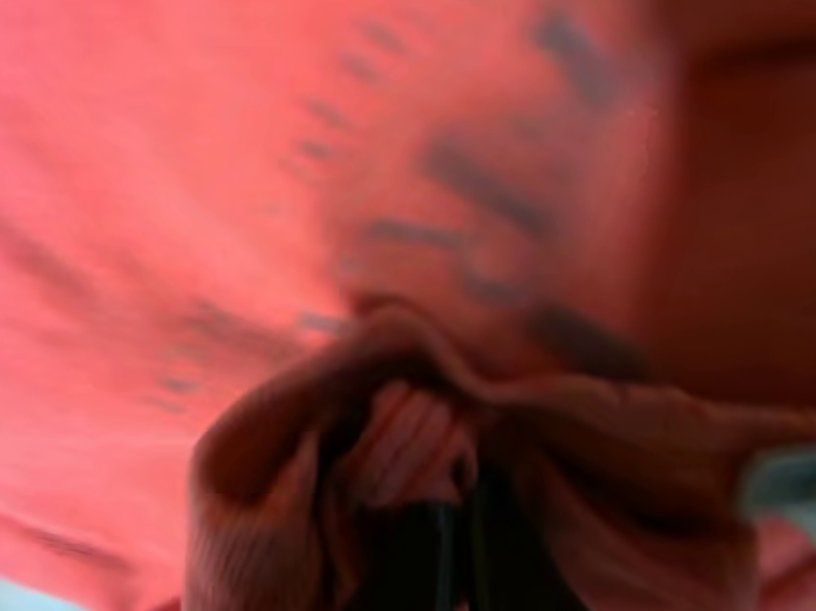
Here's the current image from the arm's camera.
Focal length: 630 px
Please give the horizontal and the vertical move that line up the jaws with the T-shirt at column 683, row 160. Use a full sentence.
In the wrist camera view, aligning the jaws with the T-shirt at column 683, row 160 takes a move of 0.033 m right and 0.050 m up.
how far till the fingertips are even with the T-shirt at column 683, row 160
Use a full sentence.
Moving straight along its axis, the tool tip reaches the level of the T-shirt at column 683, row 160 after 0.017 m.
